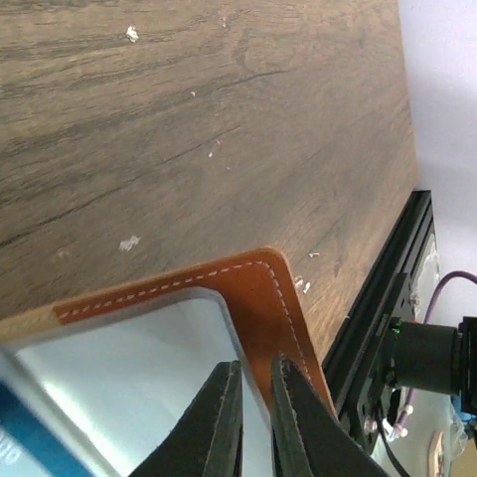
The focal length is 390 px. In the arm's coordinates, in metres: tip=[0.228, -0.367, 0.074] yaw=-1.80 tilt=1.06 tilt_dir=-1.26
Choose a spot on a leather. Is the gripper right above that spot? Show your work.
Leather: pixel (253, 280)
Going straight down, the gripper lands at: (189, 369)
Error right in the image ≈ 0.001 m
Error up in the image ≈ 0.025 m
Image right, in the arm's axes = (cos(yaw), sin(yaw)) = (cos(-1.80), sin(-1.80)) = (-0.227, -0.974)
Image up, in the arm's axes = (-sin(yaw), cos(yaw)) = (0.974, -0.227)
Move = error right · image right + error up · image up = 0.001 · (-0.227, -0.974) + 0.025 · (0.974, -0.227) = (0.024, -0.007) m
Goal = tip + move = (0.228, -0.367) + (0.024, -0.007) = (0.252, -0.374) m
Distance to move = √(0.024² + (-0.007)²) = 0.025 m
Lined up (within 0.02 m)? 0.025 ≥ 0.02, so no
